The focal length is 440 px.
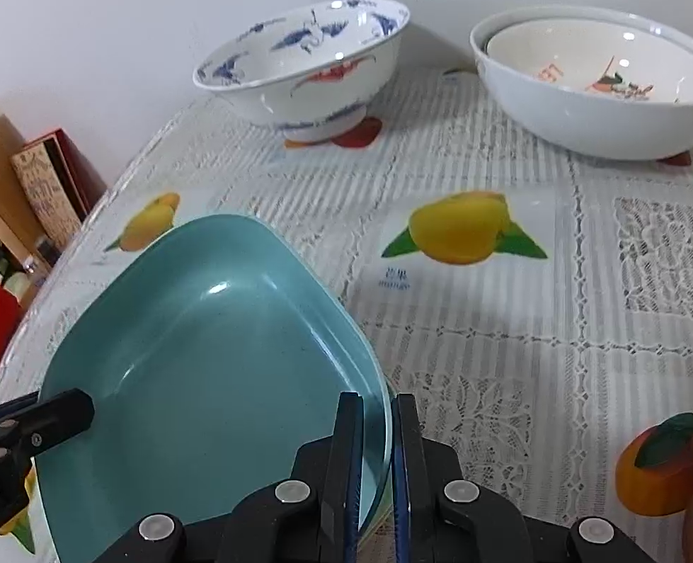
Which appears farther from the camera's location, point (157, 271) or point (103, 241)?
point (103, 241)

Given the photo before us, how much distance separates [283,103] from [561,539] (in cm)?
28.9

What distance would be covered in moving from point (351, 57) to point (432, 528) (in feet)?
0.87

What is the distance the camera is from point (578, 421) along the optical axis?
0.16 meters

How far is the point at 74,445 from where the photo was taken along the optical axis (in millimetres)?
153

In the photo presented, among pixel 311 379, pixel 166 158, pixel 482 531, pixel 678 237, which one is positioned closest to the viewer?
pixel 482 531

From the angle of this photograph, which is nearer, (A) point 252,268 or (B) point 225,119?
(A) point 252,268

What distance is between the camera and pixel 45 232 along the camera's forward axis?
28.25 inches

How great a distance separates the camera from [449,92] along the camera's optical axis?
353mm

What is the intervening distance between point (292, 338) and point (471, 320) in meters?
0.09

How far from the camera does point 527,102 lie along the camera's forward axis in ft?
0.75

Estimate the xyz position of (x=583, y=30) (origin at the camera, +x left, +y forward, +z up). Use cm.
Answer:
(-20.1, 29.2, 22.2)

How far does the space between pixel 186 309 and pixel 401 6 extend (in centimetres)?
29.0

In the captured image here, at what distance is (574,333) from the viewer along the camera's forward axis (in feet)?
0.60

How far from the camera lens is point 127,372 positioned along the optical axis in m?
0.18

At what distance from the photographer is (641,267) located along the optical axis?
19.5cm

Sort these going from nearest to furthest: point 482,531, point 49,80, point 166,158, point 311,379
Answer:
point 482,531
point 311,379
point 166,158
point 49,80

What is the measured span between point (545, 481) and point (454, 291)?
104mm

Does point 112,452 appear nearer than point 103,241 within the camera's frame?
Yes

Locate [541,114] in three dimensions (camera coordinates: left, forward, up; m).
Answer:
(-0.115, 0.229, 0.101)

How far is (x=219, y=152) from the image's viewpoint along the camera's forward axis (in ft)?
1.23

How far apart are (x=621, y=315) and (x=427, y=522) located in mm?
166

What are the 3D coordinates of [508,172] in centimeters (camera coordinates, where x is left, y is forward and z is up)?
(-10.5, 26.5, 7.2)
